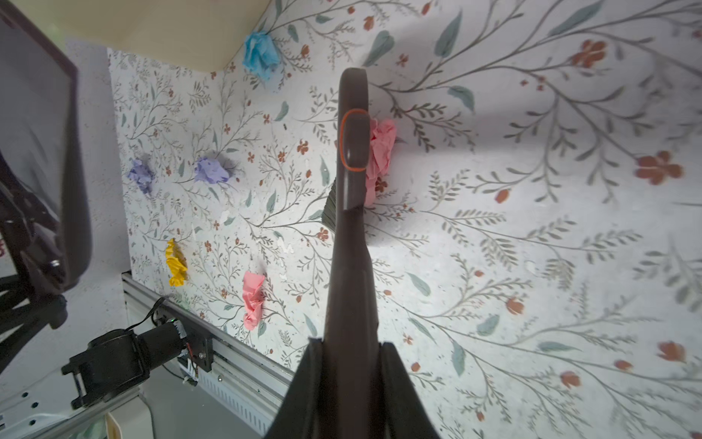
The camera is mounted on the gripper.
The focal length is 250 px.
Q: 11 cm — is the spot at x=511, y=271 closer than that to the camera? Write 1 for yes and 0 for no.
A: 0
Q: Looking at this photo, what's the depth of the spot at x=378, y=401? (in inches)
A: Maybe 2.9 in.
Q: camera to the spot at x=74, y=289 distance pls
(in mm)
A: The spot at x=74, y=289 sits about 599 mm away.
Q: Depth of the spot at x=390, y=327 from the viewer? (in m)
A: Depth: 0.257 m.
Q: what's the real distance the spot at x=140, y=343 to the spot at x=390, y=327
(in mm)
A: Roughly 430 mm in a straight line.
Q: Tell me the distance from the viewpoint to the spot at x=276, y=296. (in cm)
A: Looks like 34.7 cm.
